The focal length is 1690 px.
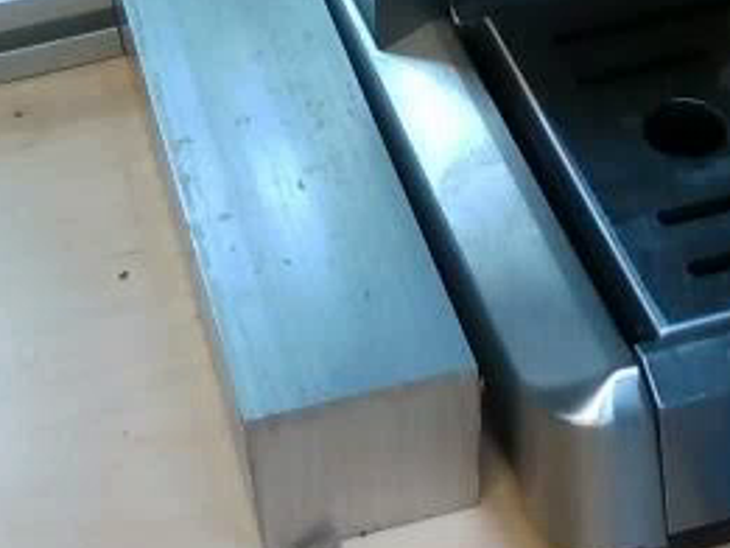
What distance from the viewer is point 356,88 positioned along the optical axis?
1.365ft

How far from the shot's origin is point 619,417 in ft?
1.132

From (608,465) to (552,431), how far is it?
0.013 m

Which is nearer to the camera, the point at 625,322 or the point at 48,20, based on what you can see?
the point at 625,322

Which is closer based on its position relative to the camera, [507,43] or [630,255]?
[630,255]

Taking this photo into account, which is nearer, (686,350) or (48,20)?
(686,350)

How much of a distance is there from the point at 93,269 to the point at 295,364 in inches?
4.35

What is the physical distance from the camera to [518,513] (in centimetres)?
39.0

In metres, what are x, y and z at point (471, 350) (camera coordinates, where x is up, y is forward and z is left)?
(-0.016, 0.358, -0.022)

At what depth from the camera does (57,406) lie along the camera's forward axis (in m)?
0.420

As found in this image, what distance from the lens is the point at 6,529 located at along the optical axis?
0.396 m

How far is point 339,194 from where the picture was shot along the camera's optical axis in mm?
391

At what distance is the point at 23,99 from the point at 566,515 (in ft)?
0.735

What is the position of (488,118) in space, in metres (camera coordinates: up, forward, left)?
(0.037, 0.400, -0.029)

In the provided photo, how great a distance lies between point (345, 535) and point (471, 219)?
0.078 metres

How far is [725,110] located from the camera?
394 mm

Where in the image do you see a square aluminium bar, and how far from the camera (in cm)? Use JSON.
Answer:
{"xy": [225, 93], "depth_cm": 41.7}

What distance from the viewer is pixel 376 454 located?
0.368 metres
